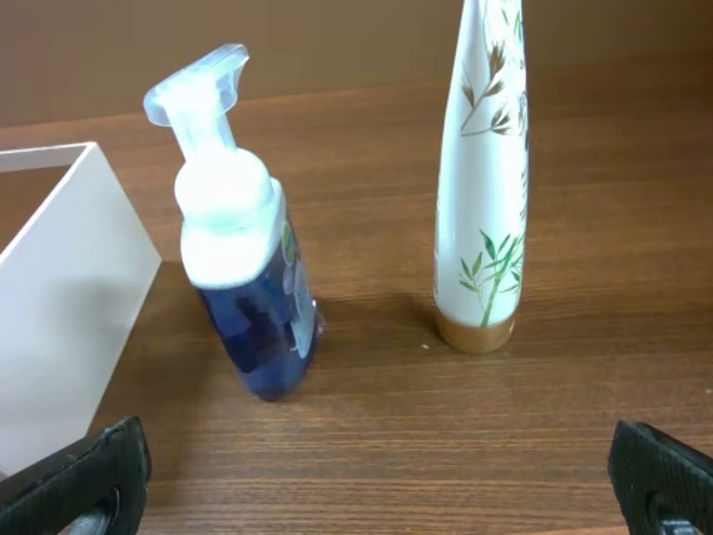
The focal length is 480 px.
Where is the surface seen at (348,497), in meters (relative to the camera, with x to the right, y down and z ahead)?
(-0.004, 0.110, 0.232)

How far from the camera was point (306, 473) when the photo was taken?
0.24 meters

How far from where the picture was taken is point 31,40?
555mm

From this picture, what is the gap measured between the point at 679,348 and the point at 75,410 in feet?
1.11

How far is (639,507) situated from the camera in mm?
82

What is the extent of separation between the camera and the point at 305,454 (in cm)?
25.2

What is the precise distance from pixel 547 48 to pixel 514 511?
521 mm

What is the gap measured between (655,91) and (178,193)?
1.658 feet

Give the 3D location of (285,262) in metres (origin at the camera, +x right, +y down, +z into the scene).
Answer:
(-0.034, -0.003, 0.242)

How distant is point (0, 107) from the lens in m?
0.61

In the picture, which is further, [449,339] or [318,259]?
[318,259]

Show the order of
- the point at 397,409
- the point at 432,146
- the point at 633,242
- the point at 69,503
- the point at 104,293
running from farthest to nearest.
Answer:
1. the point at 432,146
2. the point at 633,242
3. the point at 104,293
4. the point at 397,409
5. the point at 69,503

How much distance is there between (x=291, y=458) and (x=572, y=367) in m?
0.16

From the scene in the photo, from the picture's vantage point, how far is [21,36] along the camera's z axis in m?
0.55

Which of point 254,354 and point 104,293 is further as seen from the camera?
point 104,293

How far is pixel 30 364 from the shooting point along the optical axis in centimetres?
24.3

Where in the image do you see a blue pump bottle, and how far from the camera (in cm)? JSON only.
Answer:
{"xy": [250, 268], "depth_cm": 21.7}

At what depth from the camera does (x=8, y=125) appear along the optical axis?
24.54 inches
